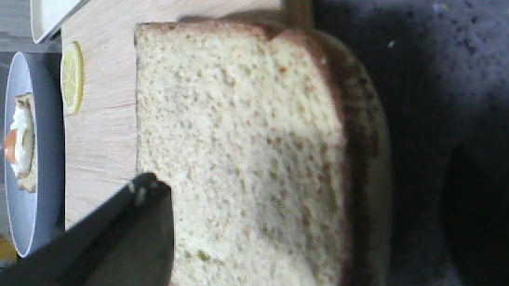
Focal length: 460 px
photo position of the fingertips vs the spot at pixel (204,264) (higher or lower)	higher
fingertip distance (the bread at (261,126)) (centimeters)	3.4
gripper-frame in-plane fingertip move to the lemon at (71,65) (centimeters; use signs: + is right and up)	-18.6, -5.1
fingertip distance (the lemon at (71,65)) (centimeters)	31.9
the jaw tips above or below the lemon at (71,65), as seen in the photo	below
